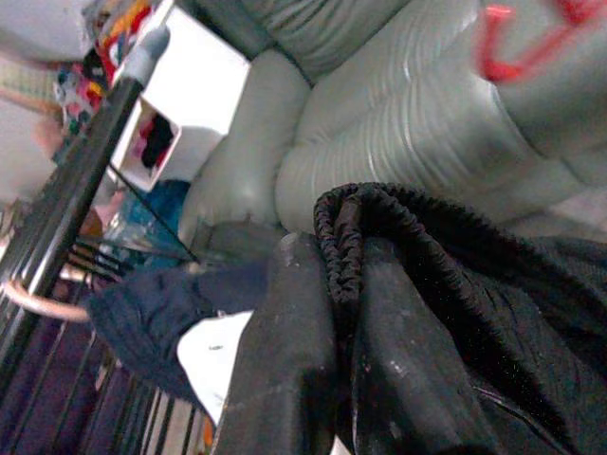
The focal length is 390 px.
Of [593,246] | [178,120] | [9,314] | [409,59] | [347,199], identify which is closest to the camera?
[347,199]

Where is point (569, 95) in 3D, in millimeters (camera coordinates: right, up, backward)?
(305, 153, -440)

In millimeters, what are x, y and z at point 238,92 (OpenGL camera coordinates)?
(-172, 346, -984)

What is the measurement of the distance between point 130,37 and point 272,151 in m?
0.65

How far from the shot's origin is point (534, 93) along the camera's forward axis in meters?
0.46

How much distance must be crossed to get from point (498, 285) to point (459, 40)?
0.60 meters

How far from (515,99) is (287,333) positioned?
52.4cm

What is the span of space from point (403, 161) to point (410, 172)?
0.067 ft

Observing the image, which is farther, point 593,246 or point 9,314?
point 9,314

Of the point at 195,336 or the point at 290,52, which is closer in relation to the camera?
the point at 195,336

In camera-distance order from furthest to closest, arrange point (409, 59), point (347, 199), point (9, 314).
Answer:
point (409, 59), point (9, 314), point (347, 199)

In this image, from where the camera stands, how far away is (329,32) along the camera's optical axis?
34.18 inches

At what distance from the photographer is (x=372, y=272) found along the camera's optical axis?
6.9 cm

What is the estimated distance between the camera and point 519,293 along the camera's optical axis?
0.329 ft

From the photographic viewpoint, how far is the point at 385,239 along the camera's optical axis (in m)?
0.08

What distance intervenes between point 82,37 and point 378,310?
1527mm

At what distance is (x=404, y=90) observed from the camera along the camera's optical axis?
647 millimetres

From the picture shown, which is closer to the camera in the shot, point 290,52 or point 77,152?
point 77,152

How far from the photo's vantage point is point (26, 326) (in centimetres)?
25.4

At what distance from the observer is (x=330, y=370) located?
0.05m

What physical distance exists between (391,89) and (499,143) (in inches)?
10.09

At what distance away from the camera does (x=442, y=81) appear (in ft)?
1.84

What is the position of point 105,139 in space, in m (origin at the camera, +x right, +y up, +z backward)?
(-0.170, 0.075, -0.326)
